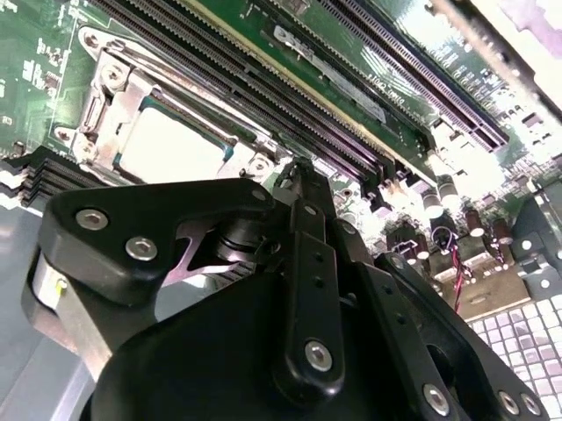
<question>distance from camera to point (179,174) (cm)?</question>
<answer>about 16.7 cm</answer>
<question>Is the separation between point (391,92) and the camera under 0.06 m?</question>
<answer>no</answer>
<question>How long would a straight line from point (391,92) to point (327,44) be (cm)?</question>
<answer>about 3.1 cm</answer>
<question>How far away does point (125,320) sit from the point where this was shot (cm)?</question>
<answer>about 7.1 cm</answer>
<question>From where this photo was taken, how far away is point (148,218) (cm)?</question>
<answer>about 8.4 cm</answer>
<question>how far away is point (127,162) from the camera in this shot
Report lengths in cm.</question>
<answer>about 16.4 cm</answer>
